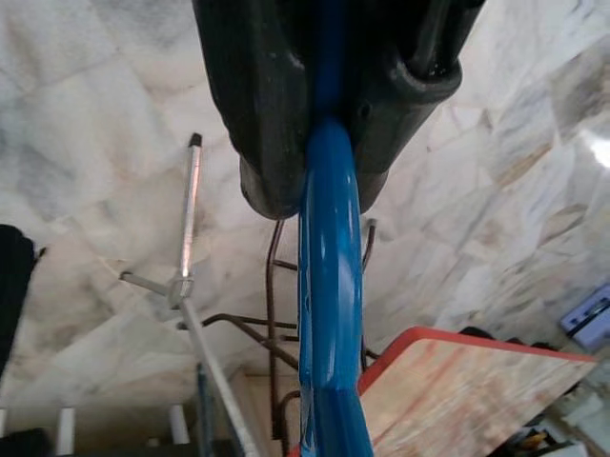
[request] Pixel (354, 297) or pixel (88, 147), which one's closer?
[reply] pixel (354, 297)
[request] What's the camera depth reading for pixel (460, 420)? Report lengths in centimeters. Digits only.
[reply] 61.9
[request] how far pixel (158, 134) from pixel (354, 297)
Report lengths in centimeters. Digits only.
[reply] 93.2
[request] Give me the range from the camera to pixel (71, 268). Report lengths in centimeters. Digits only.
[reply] 101.2
